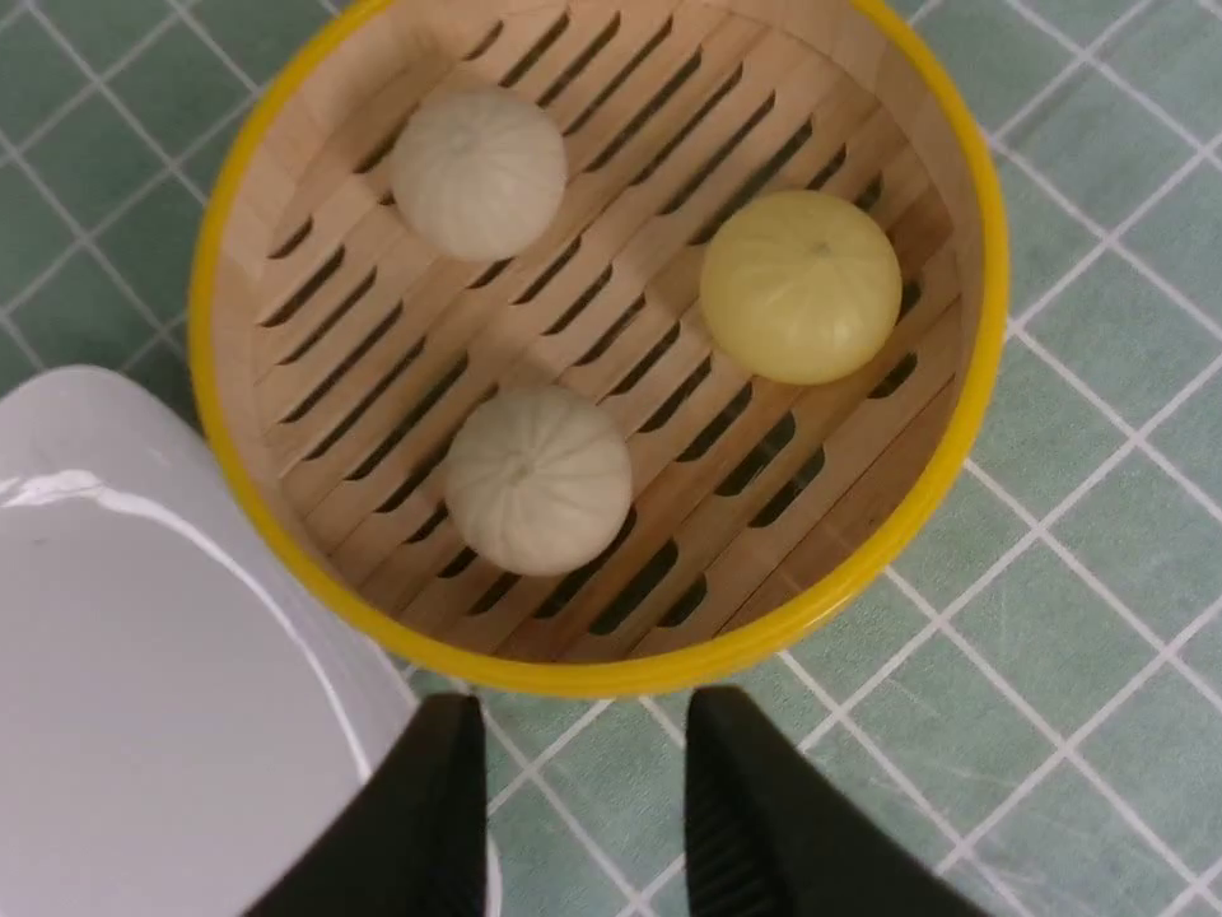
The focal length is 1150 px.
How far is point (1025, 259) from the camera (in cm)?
36.0
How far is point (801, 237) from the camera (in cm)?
30.7
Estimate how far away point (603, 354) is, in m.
0.348
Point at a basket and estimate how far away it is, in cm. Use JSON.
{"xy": [719, 99], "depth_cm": 36.3}
